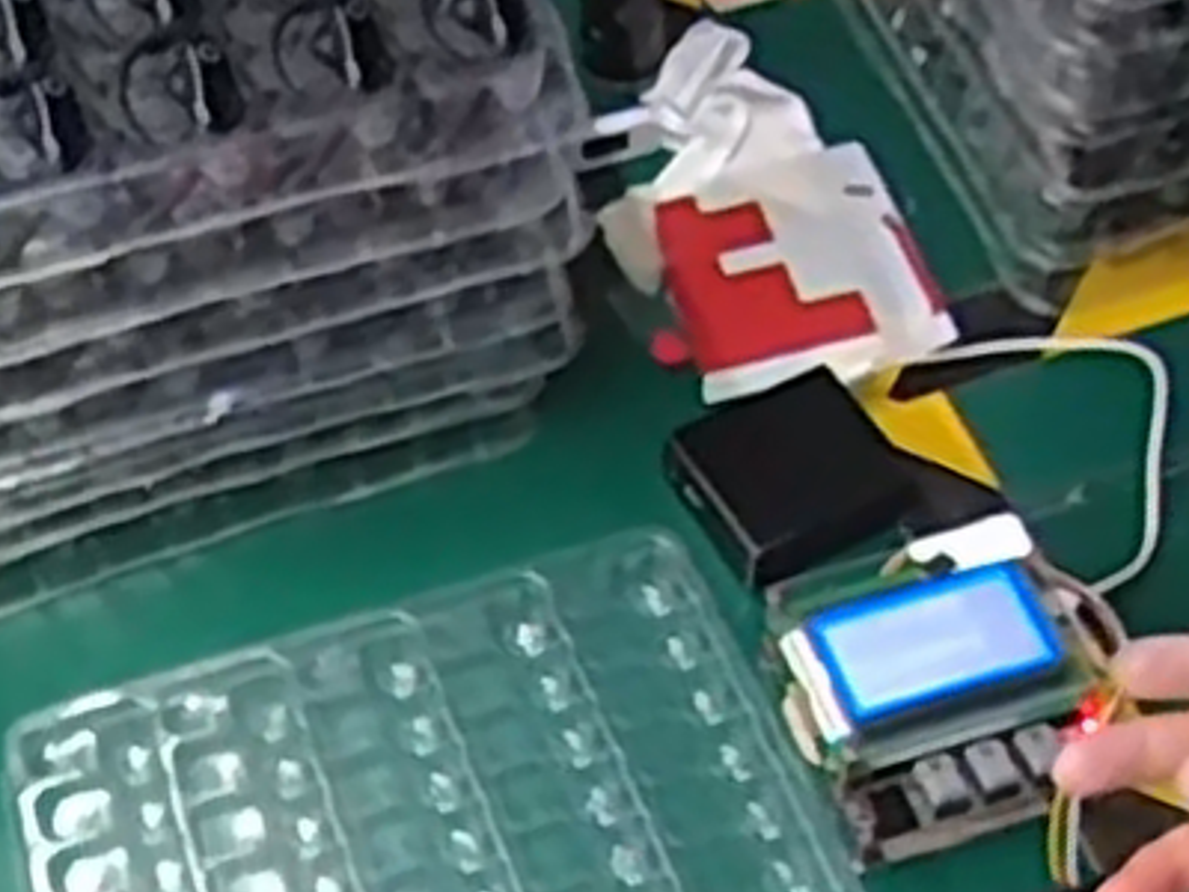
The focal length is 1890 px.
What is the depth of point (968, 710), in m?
0.65
